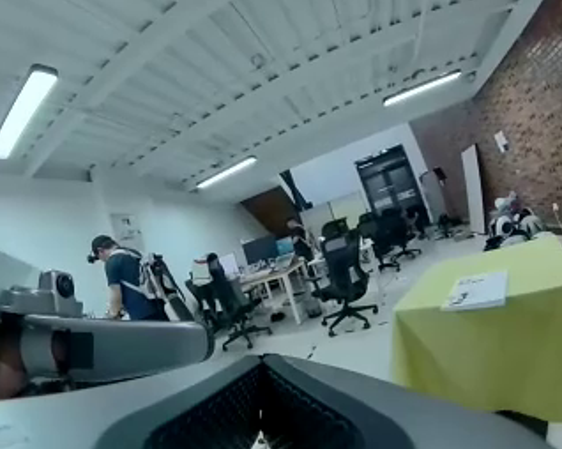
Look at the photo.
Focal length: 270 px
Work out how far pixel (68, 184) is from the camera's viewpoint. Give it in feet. 9.7
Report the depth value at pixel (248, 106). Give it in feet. 10.2
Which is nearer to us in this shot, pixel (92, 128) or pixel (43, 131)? pixel (43, 131)
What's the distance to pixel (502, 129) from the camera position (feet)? 11.5
